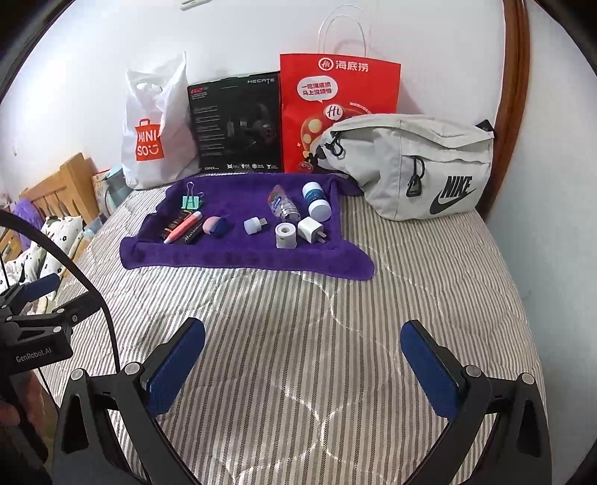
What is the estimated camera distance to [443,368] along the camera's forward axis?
67 millimetres

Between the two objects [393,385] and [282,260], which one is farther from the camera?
[282,260]

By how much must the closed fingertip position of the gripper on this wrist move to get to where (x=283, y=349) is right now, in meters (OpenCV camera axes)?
(-0.023, 0.070, 0.108)

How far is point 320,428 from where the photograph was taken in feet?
0.578

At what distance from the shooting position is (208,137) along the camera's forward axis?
1.477 feet

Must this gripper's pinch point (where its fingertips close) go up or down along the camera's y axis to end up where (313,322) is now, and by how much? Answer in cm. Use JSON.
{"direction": "down", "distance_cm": 4.4}

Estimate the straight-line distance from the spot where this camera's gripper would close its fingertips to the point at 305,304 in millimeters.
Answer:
152

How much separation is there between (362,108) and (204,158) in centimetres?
38.0

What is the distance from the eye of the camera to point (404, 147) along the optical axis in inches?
11.74

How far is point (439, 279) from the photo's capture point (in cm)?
29.7

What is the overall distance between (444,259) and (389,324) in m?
0.164

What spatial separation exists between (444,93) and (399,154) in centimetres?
33.1

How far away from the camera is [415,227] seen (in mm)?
379

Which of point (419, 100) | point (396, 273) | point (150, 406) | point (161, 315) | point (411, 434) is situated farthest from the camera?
point (419, 100)

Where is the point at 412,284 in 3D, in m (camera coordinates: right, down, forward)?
(0.154, 0.043, 0.295)

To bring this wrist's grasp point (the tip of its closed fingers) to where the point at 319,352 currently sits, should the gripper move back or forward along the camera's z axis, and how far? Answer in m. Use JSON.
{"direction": "forward", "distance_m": 0.105}

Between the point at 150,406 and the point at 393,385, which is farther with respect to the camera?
the point at 393,385

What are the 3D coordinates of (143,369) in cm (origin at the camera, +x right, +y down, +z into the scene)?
(-5.9, 4.3, 6.2)

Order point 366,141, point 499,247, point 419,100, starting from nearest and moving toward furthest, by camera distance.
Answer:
point 366,141
point 419,100
point 499,247

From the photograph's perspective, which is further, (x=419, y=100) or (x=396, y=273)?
(x=419, y=100)

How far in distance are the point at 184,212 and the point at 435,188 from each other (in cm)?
45.5

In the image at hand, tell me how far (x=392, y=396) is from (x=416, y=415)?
1.49 inches

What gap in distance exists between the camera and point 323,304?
278mm

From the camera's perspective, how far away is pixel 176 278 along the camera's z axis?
305mm

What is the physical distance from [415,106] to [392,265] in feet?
1.365

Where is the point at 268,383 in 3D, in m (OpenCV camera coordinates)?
(-0.036, 0.135, 0.210)

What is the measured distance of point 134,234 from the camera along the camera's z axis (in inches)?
15.04
